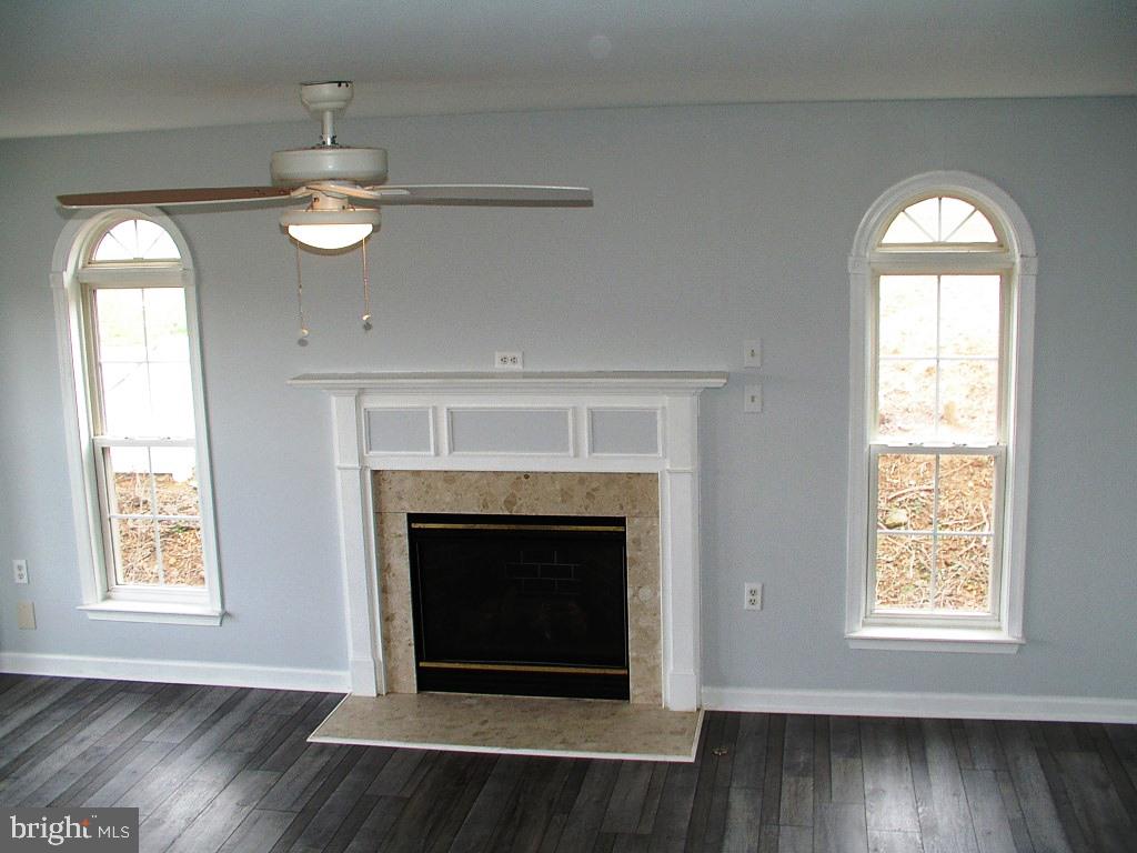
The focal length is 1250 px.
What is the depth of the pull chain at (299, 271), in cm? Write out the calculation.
Endpoints: (300, 247), (303, 347)
Actual size ≈ 27.0 cm
Apparent size = √((303 - 300)² + (347 - 247)²) = 100 px
Depth = focal length · actual size / apparent size = 1250 · 27.0 / 100 = 337.5 cm
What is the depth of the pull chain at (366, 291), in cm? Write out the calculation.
Endpoints: (366, 239), (367, 331)
Actual size ≈ 25.0 cm
Apparent size = √((367 - 366)² + (331 - 239)²) = 92 px
Depth = focal length · actual size / apparent size = 1250 · 25.0 / 92 = 339.7 cm
